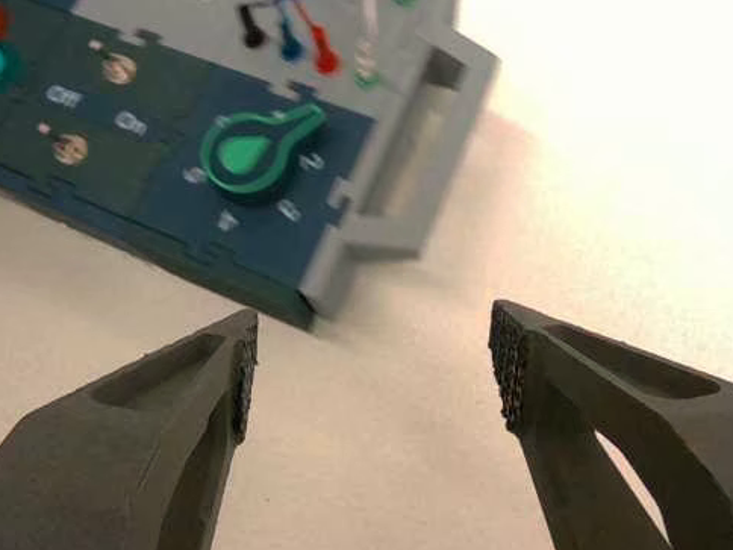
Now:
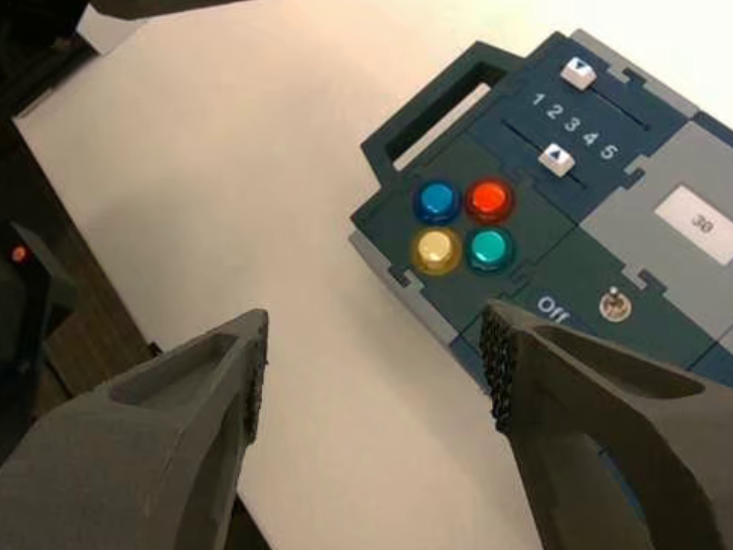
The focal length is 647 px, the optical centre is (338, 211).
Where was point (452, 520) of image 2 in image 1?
hidden
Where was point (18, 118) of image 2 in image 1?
out of view
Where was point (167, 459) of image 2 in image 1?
on the gripper
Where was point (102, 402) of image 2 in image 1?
on the gripper
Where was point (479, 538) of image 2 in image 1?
hidden
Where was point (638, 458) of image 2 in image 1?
on the gripper
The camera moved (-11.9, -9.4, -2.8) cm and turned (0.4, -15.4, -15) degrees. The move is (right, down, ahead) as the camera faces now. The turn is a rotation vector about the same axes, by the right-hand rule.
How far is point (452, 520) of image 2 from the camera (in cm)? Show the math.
Match in image 1: hidden, so can't triangulate
Depth ≈ 43.3 cm
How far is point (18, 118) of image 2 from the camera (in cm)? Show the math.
Match in image 1: out of view, so can't triangulate
Depth ≈ 69.0 cm
